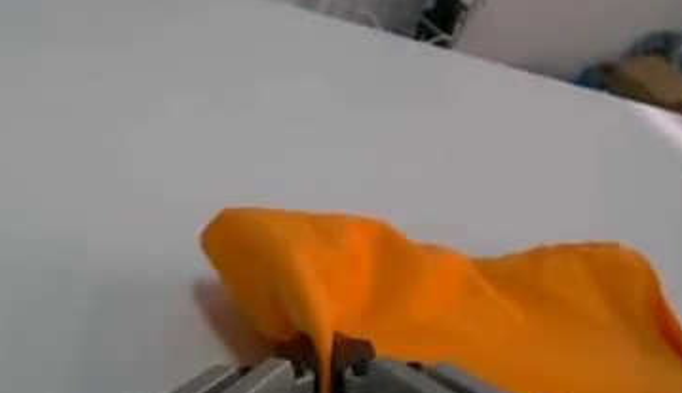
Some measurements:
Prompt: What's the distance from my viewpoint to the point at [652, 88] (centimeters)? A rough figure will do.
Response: roughly 229 cm

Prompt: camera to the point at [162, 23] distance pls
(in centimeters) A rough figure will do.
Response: roughly 46 cm

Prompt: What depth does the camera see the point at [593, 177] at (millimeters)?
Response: roughly 551 mm

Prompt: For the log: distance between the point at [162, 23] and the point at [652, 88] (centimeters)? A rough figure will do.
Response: roughly 221 cm

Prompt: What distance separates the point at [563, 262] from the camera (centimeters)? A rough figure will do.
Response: roughly 38 cm

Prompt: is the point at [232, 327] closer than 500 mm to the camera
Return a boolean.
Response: true

